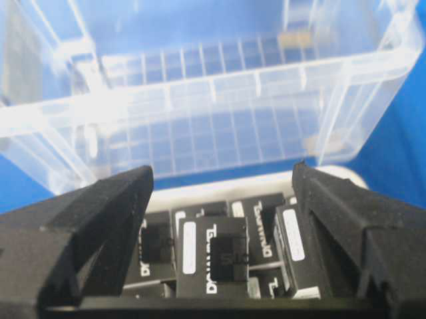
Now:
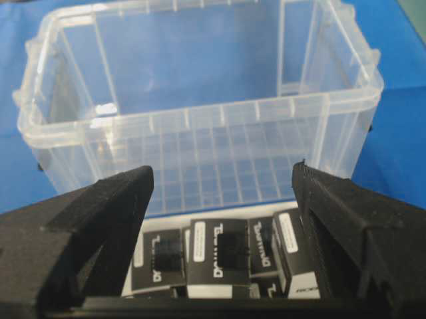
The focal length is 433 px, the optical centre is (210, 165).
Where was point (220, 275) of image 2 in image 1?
[214, 291]
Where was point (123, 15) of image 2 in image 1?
out of view
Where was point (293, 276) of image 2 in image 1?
[298, 289]
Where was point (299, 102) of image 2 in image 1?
[311, 72]
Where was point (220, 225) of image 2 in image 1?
[214, 227]
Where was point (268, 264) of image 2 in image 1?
[269, 254]
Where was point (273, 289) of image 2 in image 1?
[275, 284]
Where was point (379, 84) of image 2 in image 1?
[416, 43]
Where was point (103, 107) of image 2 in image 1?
[72, 44]
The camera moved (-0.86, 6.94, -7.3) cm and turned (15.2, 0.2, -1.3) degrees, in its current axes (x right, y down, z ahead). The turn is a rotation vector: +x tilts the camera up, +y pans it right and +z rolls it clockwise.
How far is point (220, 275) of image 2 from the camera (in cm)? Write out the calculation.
Same point in image 1: (214, 291)
Lens distortion: small
Corrected for the turn = (214, 291) rotated by (-15.2, -0.2, 1.3) degrees = (208, 430)
Parallax in y = 430 - 275 = 155 px
Pixels from centre = 430 - 165 = 265 px
Depth = (focal length × move down - pixels from centre × move ahead) / parallax = (433 × 6.94 - 265 × (-7.3)) / 155 = (3005.02 - (-1934.5)) / 155 = 4939.52 / 155 = 31.9 cm
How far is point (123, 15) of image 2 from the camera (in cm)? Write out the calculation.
Same point in image 1: out of view, so can't triangulate
Depth by eye ≈ 48.7 cm
